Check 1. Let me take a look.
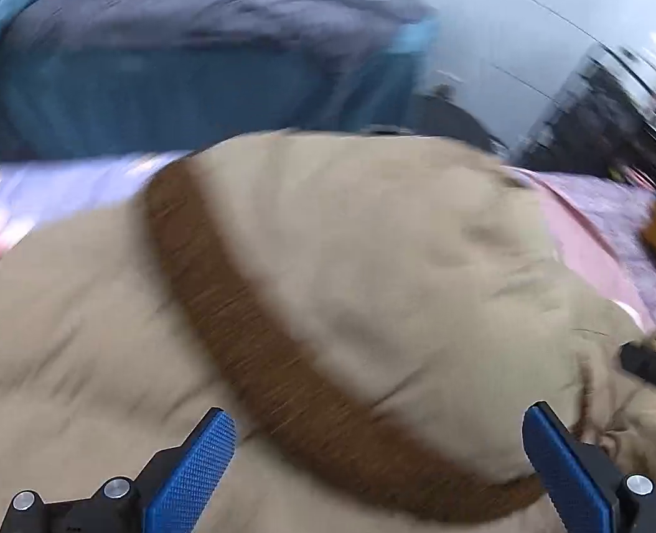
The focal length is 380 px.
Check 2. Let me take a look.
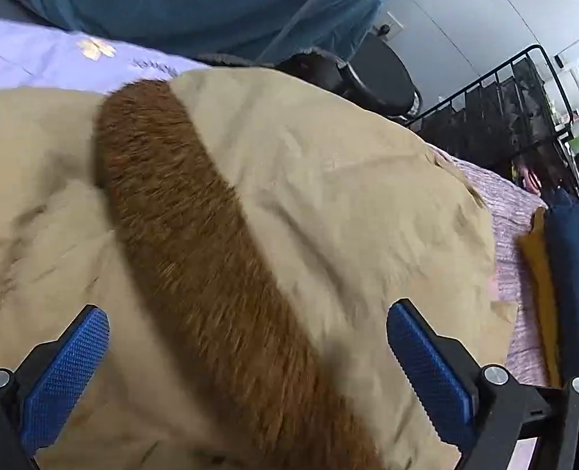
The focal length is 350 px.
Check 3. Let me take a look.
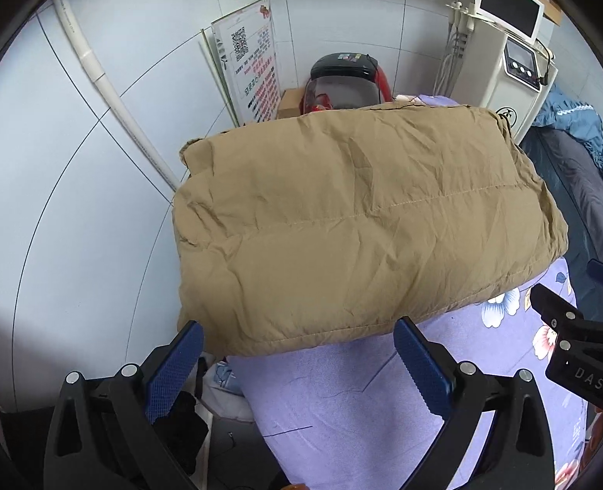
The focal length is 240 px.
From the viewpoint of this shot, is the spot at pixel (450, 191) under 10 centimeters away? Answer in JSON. {"estimate": false}
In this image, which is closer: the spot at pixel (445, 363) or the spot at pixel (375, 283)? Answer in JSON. {"estimate": "spot at pixel (445, 363)"}
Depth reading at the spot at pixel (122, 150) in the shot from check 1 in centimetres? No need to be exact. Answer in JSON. {"estimate_cm": 94}
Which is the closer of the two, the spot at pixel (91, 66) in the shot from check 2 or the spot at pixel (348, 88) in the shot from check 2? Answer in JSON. {"estimate": "spot at pixel (91, 66) in the shot from check 2"}
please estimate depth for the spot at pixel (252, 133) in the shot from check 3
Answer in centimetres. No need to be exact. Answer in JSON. {"estimate_cm": 24}
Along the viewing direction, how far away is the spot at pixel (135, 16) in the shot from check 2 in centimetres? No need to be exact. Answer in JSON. {"estimate_cm": 66}
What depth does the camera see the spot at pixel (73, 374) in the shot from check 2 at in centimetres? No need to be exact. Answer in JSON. {"estimate_cm": 8}
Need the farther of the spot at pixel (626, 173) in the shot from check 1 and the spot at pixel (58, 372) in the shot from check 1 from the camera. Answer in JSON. {"estimate": "spot at pixel (626, 173) in the shot from check 1"}
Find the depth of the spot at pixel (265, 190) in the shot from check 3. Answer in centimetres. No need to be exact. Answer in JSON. {"estimate_cm": 23}
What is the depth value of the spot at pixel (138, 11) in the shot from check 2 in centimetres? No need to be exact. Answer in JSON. {"estimate_cm": 65}
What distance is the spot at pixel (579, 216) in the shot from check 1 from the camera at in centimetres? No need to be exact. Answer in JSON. {"estimate_cm": 47}
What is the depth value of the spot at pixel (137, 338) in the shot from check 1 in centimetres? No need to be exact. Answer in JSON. {"estimate_cm": 20}
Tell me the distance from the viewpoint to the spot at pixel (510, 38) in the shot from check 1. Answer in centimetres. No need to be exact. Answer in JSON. {"estimate_cm": 98}
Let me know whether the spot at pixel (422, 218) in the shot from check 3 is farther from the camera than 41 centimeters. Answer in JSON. {"estimate": false}
